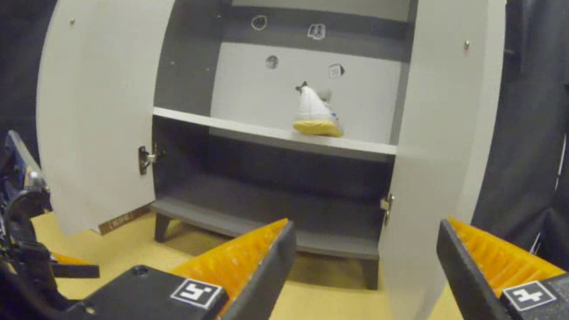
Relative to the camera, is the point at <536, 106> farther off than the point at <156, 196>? Yes
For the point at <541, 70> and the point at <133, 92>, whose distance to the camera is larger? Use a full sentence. Of the point at <541, 70> and the point at <133, 92>, the one with the larger depth is the point at <541, 70>.
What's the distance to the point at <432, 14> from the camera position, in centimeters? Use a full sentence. The estimated depth of the point at <432, 14> from the camera is 26.7 centimeters.
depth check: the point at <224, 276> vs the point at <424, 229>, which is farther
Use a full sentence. Measured from the camera, the farther of the point at <224, 276> and the point at <424, 229> is the point at <424, 229>.
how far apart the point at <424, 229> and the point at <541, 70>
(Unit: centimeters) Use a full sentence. The point at <424, 229> and the point at <541, 70> sit about 101.7 centimeters from each other.
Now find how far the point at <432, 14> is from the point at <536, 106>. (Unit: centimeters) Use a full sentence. From the point at <536, 106> to the point at <432, 14> it is 85.6 centimeters.
